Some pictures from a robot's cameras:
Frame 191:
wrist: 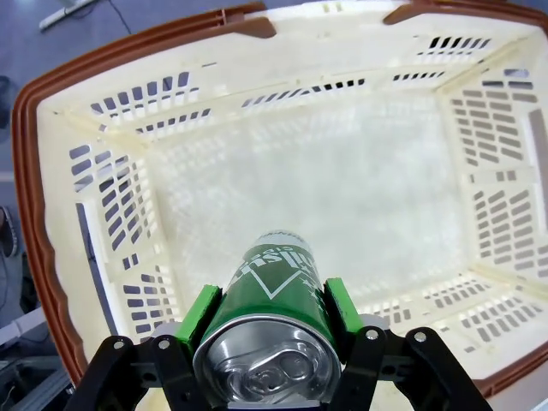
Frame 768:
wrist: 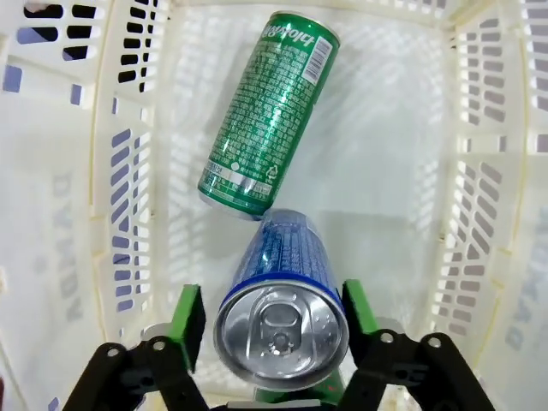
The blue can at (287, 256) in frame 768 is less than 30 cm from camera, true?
yep

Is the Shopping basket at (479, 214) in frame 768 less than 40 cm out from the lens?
yep

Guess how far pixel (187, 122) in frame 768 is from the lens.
The camera is 22.5 cm from pixel (187, 122) in frame 768.

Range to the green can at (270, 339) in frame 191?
9.6 cm.

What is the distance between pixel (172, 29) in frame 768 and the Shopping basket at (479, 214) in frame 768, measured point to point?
About 26.5 cm apart.

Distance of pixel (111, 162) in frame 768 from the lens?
Roughly 16.0 cm.

